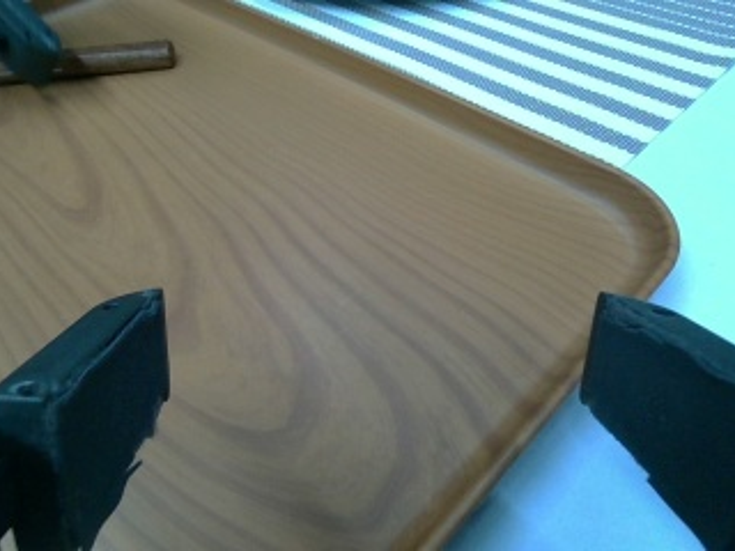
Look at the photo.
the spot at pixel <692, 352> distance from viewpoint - 7.4 centimeters
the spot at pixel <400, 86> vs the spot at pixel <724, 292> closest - the spot at pixel <724, 292>
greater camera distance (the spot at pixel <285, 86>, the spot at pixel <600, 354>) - the spot at pixel <285, 86>
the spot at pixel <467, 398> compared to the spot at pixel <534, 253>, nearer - the spot at pixel <467, 398>
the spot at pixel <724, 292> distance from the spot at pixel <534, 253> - 5.8 centimeters
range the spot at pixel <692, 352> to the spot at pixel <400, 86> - 18.4 centimeters
